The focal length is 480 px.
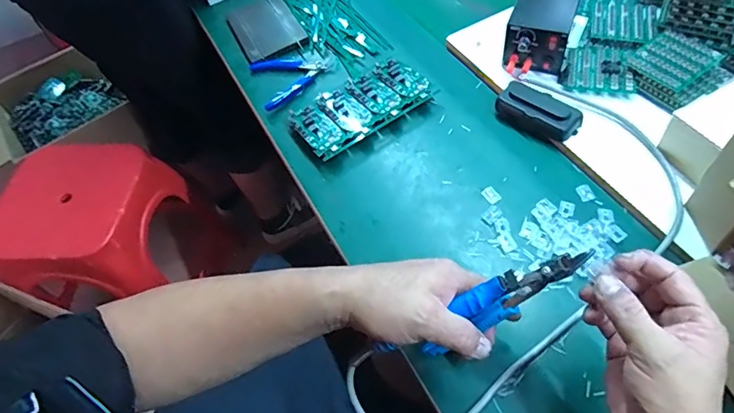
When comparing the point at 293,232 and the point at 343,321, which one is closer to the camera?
the point at 343,321

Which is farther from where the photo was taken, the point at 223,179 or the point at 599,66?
the point at 223,179

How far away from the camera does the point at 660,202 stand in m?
0.511

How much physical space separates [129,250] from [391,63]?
25.87 inches

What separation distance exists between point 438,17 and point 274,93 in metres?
0.306

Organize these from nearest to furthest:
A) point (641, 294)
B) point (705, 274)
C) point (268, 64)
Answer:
point (641, 294)
point (705, 274)
point (268, 64)

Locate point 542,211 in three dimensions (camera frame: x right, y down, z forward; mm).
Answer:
(202, 6, 538)

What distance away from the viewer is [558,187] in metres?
0.556

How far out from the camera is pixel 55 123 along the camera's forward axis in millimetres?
1279

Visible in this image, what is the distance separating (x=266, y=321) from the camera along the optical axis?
1.310ft

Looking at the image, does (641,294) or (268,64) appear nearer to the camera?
(641,294)

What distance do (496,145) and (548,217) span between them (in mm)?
123

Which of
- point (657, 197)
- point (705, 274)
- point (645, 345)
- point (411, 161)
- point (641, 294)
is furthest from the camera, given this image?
point (411, 161)

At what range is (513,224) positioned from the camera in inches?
21.09

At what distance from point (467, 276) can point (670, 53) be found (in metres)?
0.439

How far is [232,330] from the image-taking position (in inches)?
15.70

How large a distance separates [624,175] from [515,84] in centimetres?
18.2

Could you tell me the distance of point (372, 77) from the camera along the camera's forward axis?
689mm

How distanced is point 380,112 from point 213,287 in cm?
33.6

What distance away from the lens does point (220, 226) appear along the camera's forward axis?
1472 mm

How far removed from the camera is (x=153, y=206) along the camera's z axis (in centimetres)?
105.5

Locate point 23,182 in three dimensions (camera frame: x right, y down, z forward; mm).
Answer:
(-732, -53, 1058)

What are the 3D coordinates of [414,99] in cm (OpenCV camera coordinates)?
(6.6, -14.8, 64.8)
